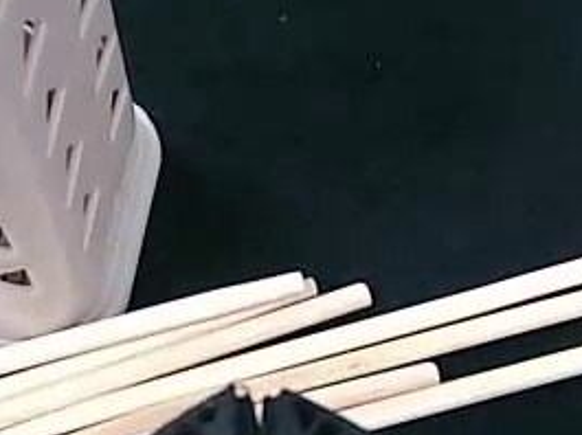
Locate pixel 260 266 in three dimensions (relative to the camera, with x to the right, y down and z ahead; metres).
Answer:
(-0.007, 0.011, 0.224)

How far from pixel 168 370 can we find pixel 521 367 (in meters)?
0.074

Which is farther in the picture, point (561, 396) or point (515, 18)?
point (515, 18)

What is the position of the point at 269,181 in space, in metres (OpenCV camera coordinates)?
(-0.005, -0.008, 0.236)

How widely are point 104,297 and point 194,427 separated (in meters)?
0.093

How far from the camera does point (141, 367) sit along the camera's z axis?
207 millimetres

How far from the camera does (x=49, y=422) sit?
0.666 feet

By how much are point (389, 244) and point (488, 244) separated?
22mm

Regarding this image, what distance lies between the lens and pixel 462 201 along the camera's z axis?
0.229 metres

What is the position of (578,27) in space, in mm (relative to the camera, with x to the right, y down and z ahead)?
(73, -48, 254)

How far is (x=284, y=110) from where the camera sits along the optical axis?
24.6 centimetres

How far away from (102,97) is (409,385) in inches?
3.33

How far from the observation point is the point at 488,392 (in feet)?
0.664

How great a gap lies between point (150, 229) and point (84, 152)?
47 mm

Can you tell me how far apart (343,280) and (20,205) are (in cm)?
7.7

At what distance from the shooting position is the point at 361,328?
0.210 meters

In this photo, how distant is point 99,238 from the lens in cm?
20.3

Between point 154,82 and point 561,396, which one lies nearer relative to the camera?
point 561,396

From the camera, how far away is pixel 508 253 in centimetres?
22.1

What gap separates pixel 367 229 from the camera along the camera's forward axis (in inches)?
8.93

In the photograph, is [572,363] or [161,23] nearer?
[572,363]
